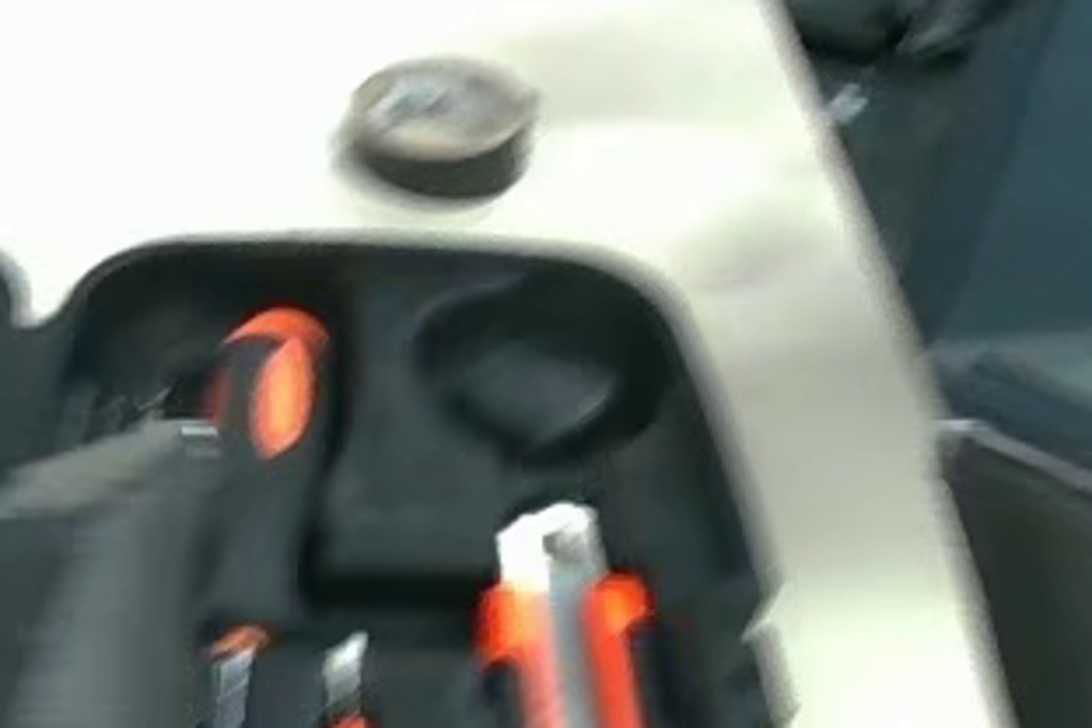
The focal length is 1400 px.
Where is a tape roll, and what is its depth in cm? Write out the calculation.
Position in the image: (442, 124)
Edge pixels: (344, 131), (530, 131)
Size in the image = 530 − 344 = 186 px
Actual size ≈ 5.2 cm
Distance = focal length × actual size ÷ size in the image = 1400 × 5.2 ÷ 186 = 39.1 cm
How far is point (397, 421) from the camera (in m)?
0.292
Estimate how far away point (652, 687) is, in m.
0.250
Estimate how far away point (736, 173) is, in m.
0.414
